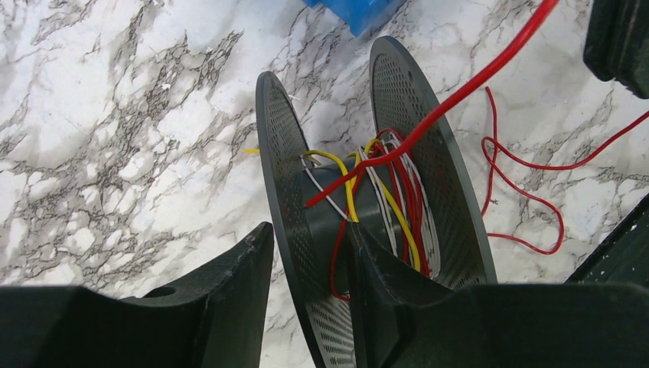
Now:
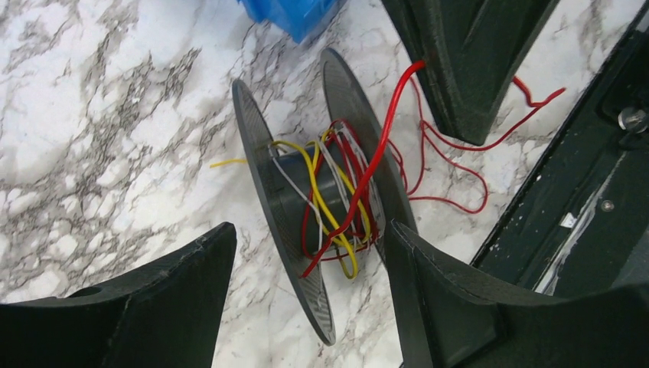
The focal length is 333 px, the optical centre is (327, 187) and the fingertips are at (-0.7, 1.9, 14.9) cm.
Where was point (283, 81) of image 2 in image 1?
[333, 79]
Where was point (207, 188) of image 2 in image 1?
[236, 194]
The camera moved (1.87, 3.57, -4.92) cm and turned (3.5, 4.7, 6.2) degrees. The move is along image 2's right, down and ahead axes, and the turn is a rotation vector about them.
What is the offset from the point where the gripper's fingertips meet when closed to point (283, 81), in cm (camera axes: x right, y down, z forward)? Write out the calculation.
In image 1: (333, 79)
Lens distortion: small
With the camera's turn undone = (333, 79) rotated by (-3.5, -4.7, -6.2) degrees = (295, 102)
Parallax in y = 102 - 81 = 21 px
Pixels from centre = 102 - 187 = -85 px
Depth = (focal length × move down - pixels from centre × move ahead) / parallax = (333 × 3.57 - (-85) × (-4.92)) / 21 = (1188.81 - 418.2) / 21 = 770.61 / 21 = 36.7 cm
Right of the camera = (x - centre x) × depth / focal length = (283 - 327) × 36.7 / 333 = -4.8 cm
Down from the camera = (y - centre y) × depth / focal length = (81 - 187) × 36.7 / 333 = -11.7 cm
From the fingertips = (right, down, depth) - fingertips = (-4.8, -11.7, 36.7) - (-0.7, 1.9, 14.9) = (-4.1, -13.6, 21.8) cm
Between the fingers? no
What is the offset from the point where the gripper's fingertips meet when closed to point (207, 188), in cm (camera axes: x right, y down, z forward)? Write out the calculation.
In image 1: (236, 194)
Lens distortion: small
With the camera's turn undone = (236, 194) rotated by (-3.5, -4.7, -6.2) degrees = (208, 226)
Parallax in y = 226 - 188 = 38 px
Pixels from centre = 226 - 187 = 39 px
Depth = (focal length × move down - pixels from centre × move ahead) / parallax = (333 × 3.57 - 39 × (-4.92)) / 38 = (1188.81 - (-191.88)) / 38 = 1380.69 / 38 = 36.3 cm
Right of the camera = (x - centre x) × depth / focal length = (207 - 327) × 36.3 / 333 = -13.1 cm
Down from the camera = (y - centre y) × depth / focal length = (188 - 187) × 36.3 / 333 = 0.1 cm
From the fingertips = (right, down, depth) - fingertips = (-13.1, 0.1, 36.3) - (-0.7, 1.9, 14.9) = (-12.4, -1.8, 21.4) cm
Between the fingers? no
